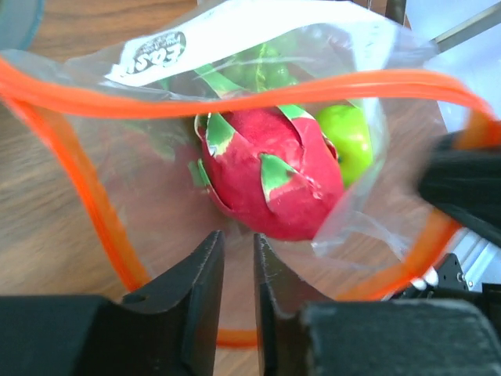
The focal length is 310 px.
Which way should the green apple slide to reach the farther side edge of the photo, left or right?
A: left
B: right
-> A
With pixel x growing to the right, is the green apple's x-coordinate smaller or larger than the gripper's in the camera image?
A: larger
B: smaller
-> A
